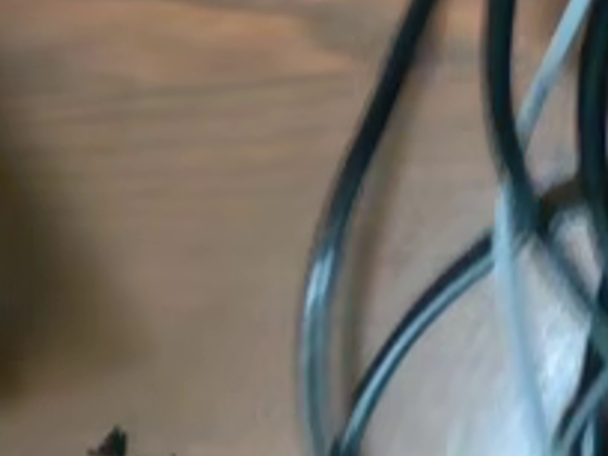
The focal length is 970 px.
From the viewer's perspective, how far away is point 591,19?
158 mm

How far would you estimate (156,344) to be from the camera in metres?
0.221

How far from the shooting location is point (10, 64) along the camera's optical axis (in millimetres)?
226

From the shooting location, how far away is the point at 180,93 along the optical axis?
20.5 centimetres

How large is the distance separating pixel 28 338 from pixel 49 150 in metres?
0.044

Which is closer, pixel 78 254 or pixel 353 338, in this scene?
pixel 353 338

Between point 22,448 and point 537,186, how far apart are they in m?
0.143

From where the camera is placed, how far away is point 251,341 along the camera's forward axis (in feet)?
0.682

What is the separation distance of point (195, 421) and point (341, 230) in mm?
58

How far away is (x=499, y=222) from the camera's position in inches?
6.85

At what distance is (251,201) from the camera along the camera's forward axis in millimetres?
201

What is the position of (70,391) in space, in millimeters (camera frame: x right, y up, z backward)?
(-50, -36, -236)

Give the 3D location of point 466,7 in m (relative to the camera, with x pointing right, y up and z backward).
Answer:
(0.029, 0.039, -0.169)

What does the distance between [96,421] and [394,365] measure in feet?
0.253

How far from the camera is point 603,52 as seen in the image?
158 millimetres

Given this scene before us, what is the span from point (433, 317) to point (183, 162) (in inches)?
2.42

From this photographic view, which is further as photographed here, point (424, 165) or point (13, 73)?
point (13, 73)

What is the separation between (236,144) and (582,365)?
81mm

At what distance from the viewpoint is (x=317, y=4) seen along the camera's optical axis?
0.606 ft

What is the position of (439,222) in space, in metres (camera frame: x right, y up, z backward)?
(0.026, 0.001, -0.180)

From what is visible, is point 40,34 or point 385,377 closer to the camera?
point 385,377
